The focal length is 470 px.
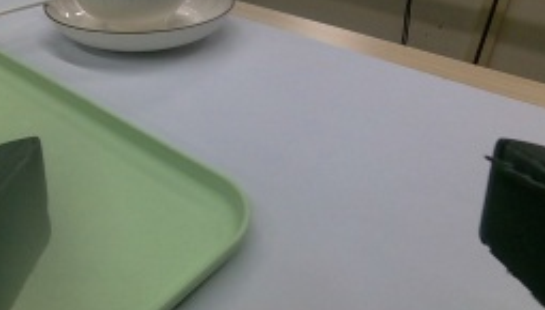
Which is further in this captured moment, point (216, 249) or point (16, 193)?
point (216, 249)

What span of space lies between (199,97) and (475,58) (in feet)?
4.51

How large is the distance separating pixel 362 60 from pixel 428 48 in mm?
1253

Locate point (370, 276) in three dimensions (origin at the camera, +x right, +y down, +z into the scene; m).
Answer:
(0.044, 0.056, 0.223)

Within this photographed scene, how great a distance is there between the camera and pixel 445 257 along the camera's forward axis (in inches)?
9.31

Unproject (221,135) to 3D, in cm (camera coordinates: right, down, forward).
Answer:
(-3.4, -1.3, 30.6)

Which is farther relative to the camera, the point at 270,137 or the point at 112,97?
the point at 112,97

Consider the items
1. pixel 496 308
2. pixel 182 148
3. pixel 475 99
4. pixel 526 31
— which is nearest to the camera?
pixel 496 308

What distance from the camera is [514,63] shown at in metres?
1.46

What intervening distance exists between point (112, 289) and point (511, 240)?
0.529 ft

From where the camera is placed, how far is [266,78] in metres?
0.38

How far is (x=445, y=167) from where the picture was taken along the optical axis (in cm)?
29.7

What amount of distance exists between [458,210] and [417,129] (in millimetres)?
81

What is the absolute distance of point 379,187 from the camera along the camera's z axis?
276 millimetres

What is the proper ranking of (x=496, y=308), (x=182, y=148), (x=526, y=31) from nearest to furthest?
(x=496, y=308) → (x=182, y=148) → (x=526, y=31)

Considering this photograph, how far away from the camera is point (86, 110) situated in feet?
0.98

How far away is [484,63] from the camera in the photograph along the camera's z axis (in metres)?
1.50

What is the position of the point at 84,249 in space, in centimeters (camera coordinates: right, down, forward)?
(-8.8, 4.4, 21.3)

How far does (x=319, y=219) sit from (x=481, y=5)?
55.18 inches

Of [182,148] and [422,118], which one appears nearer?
[182,148]

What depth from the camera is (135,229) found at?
8.90 inches

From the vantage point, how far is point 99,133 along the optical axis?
0.29 meters
